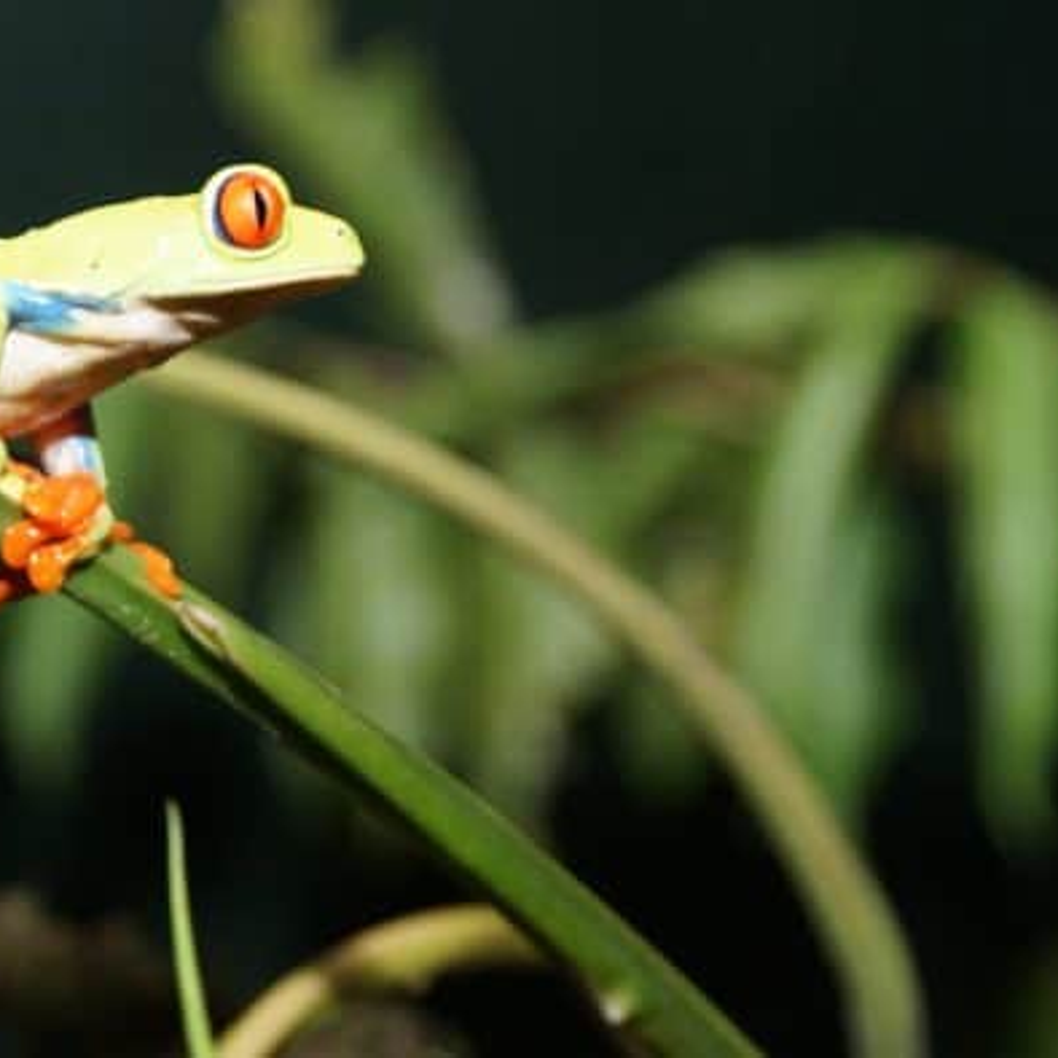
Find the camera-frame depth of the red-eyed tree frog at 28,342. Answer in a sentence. The distance between the lens and the red-eyed tree frog at 28,342 is 278 millimeters.
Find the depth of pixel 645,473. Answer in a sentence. The distance between the lens and pixel 645,473 is 528 millimeters.
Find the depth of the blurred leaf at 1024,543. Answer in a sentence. The distance between the lens and the blurred leaf at 1024,543 is 435 millimeters.
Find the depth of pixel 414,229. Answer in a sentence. The distance between the lens and pixel 414,229 is 582 millimeters.
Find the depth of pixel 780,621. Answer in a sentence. The distance between the lens and pixel 780,621 is 460 millimeters.
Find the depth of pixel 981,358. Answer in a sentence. The distance between the lens and pixel 981,358 is 447 millimeters.
